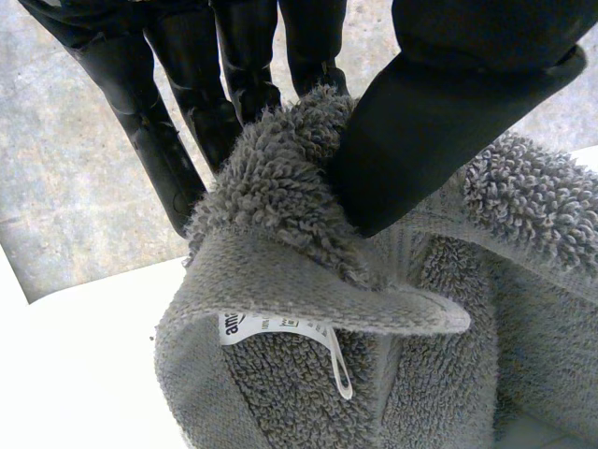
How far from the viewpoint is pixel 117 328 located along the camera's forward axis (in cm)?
47.2

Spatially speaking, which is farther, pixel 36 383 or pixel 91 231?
pixel 91 231

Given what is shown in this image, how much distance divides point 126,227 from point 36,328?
0.201 meters

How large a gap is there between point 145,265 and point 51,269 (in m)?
0.152

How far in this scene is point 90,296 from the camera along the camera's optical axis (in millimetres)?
587

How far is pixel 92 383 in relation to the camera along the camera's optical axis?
1.334ft

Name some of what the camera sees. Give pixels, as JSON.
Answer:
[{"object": "white label", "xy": [276, 326]}]

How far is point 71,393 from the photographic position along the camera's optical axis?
15.66 inches

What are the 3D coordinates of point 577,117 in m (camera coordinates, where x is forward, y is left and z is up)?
(0.800, -0.612, 0.243)

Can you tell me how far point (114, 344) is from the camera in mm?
446

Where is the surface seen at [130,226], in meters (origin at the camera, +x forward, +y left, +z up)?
(0.639, 0.297, 0.001)

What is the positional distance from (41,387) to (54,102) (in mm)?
417

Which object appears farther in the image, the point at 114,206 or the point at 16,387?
the point at 114,206

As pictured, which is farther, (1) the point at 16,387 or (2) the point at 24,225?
(2) the point at 24,225

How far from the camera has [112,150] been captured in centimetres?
60.3

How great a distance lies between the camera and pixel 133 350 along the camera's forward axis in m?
0.432

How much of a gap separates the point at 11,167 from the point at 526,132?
968 millimetres

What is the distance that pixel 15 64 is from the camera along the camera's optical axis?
54.4 cm
